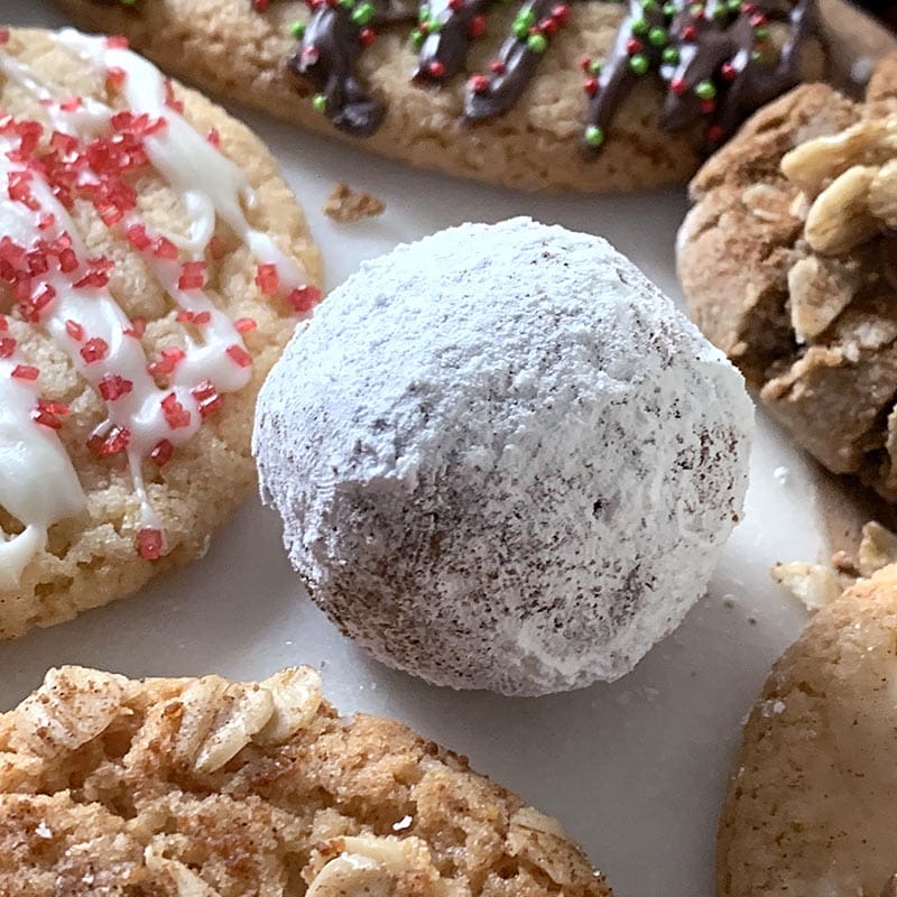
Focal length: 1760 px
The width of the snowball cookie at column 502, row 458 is 34 millimeters.
